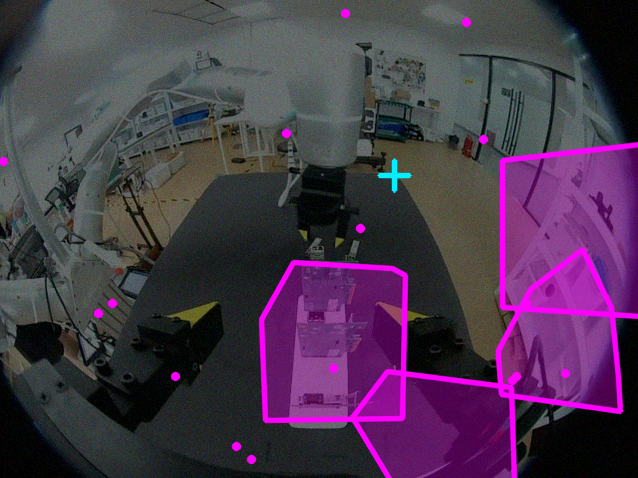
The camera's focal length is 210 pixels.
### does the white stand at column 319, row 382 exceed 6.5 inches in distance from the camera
Yes.

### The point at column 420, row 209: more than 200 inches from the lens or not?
No.

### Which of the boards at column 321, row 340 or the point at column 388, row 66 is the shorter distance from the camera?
The boards at column 321, row 340.

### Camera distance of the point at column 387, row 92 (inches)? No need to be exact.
127 inches.

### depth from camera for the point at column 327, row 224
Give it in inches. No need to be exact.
13 inches.

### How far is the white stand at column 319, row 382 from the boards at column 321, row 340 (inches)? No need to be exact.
4 inches.

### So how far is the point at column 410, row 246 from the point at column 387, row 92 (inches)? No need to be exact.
164 inches.

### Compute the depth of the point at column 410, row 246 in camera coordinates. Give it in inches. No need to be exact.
17 inches.

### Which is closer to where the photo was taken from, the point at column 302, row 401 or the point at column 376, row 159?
The point at column 302, row 401.

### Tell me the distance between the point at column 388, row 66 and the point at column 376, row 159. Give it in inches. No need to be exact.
100 inches.

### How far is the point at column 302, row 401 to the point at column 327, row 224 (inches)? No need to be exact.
10 inches.

